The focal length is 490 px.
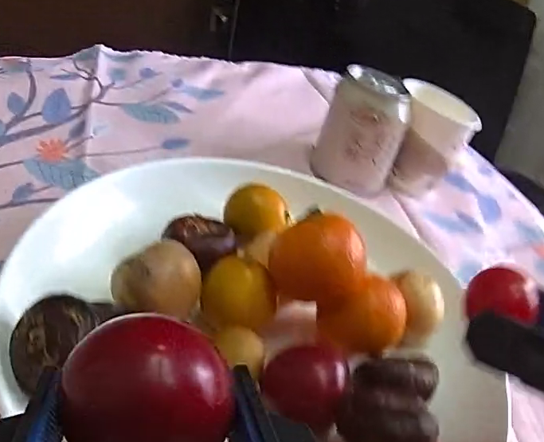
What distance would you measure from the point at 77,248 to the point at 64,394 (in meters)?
0.15

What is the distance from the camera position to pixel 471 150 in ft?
1.80

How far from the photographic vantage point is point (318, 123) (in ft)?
1.60

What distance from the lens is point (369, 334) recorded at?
9.00 inches

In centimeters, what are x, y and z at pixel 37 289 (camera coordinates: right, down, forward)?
(-10.5, 3.1, 20.2)

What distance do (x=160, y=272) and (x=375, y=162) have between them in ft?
0.75

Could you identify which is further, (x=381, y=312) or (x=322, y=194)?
(x=322, y=194)

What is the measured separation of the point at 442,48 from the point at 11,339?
51.63 inches

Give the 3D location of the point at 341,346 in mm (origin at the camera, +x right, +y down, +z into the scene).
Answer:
(35, 59, 232)

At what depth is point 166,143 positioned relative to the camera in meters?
0.37

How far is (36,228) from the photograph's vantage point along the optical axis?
215mm

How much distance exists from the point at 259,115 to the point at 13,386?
356 millimetres

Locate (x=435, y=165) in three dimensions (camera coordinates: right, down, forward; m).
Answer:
(0.141, -0.048, 0.402)

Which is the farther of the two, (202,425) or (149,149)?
(149,149)

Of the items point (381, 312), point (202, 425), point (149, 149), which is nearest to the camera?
point (202, 425)

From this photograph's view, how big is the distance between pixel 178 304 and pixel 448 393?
15.4 centimetres

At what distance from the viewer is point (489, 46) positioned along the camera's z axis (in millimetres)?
1281

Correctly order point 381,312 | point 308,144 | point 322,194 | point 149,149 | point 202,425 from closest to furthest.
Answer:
1. point 202,425
2. point 381,312
3. point 322,194
4. point 149,149
5. point 308,144

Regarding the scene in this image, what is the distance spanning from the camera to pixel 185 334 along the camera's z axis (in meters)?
0.10

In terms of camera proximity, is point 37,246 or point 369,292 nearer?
point 37,246

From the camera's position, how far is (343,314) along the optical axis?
23.0 cm

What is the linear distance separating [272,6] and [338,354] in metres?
0.96

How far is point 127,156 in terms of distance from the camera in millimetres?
346
